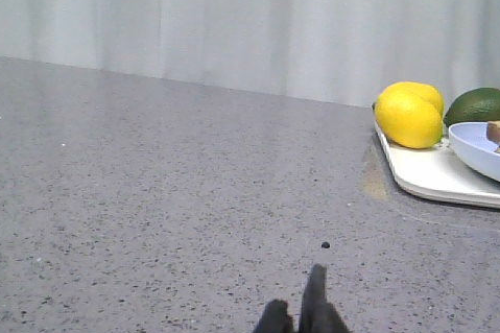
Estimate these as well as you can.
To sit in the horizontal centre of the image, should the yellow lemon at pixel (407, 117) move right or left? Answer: Left.
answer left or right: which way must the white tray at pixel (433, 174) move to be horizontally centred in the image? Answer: Left.
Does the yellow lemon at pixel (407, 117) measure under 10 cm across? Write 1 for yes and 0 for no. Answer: 1
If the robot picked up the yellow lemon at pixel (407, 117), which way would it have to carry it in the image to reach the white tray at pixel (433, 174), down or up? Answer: Down.
